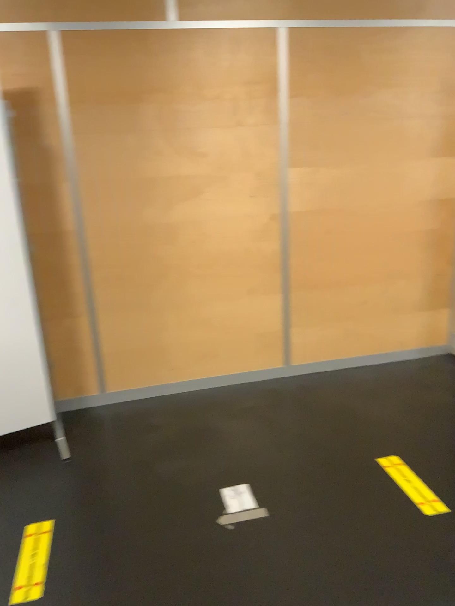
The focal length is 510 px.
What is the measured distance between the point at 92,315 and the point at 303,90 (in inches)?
69.0

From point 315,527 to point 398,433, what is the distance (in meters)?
0.85

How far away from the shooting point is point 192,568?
183 centimetres

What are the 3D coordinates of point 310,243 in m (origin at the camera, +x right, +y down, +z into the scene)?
(0.51, -0.32, 3.10)

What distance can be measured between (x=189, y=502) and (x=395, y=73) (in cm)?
253

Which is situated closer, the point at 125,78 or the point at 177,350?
the point at 125,78

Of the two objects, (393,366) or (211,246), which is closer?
(211,246)

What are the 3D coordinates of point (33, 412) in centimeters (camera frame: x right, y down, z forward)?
(-100, 60, 262)

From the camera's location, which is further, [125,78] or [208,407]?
[208,407]

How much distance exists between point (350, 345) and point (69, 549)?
6.91 feet

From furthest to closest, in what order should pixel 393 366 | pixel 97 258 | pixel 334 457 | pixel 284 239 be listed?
pixel 393 366 → pixel 284 239 → pixel 97 258 → pixel 334 457

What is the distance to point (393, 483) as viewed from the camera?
2.22 m

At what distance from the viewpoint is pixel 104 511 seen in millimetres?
2141

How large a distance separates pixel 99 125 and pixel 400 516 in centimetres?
233

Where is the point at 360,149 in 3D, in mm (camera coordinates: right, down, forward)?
(789, -870, 2984)

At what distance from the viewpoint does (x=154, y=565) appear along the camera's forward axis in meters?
1.85

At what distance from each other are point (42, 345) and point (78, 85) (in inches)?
53.0

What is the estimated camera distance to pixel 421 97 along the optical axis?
292cm

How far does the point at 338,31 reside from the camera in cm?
279

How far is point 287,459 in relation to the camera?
2434 millimetres

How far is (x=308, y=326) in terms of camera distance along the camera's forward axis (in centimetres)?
326

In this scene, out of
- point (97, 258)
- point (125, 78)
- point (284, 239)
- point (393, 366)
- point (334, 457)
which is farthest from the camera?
point (393, 366)

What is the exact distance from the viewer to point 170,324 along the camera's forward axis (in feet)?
9.98
